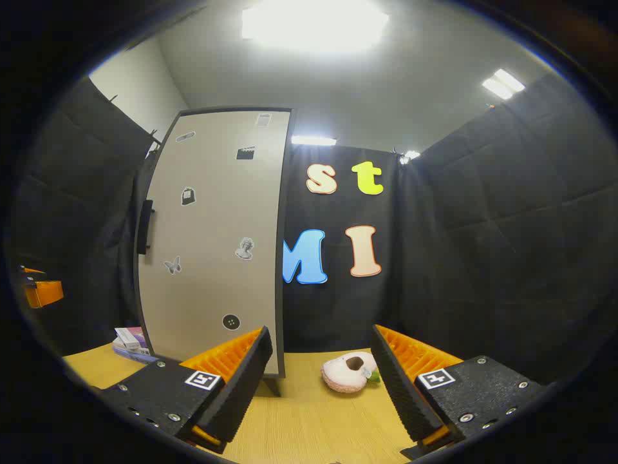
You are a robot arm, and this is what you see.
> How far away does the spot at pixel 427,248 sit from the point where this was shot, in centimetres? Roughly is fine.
Roughly 72 centimetres from the viewpoint.
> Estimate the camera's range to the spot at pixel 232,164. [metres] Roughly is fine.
The camera is 0.45 metres from the spot at pixel 232,164.
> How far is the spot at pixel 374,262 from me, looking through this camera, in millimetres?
Somewhere near 1041 millimetres.
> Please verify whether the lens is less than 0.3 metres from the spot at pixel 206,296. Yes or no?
No.
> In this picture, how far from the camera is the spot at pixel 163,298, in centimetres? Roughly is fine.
Looks like 38 centimetres.
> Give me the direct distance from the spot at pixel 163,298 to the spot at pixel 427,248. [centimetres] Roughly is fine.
Somewhere around 89 centimetres.
